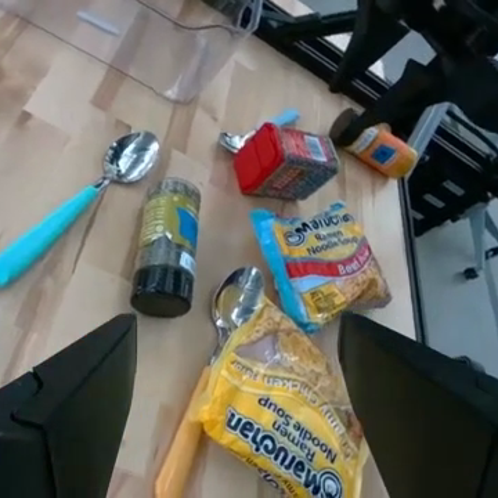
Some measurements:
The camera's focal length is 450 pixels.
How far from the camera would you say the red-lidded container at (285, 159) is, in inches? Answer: About 16.3 inches.
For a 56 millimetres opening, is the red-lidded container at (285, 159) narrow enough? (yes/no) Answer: No.
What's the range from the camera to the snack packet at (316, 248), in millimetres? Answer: About 412 millimetres.
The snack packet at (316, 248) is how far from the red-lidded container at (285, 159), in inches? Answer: About 3.4 inches.
